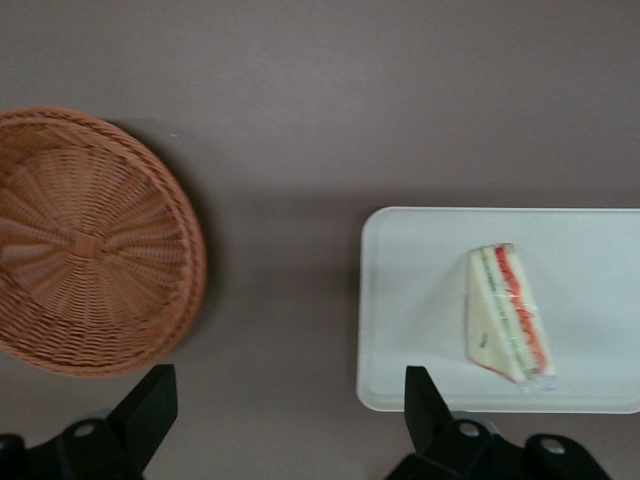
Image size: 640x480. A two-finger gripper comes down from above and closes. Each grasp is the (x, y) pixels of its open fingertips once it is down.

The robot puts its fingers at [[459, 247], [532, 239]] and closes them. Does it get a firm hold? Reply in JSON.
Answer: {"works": false, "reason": "misses"}

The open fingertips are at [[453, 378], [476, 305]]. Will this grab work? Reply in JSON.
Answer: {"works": false, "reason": "misses"}

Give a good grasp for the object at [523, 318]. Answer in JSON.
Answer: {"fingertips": [[518, 389], [543, 316]]}

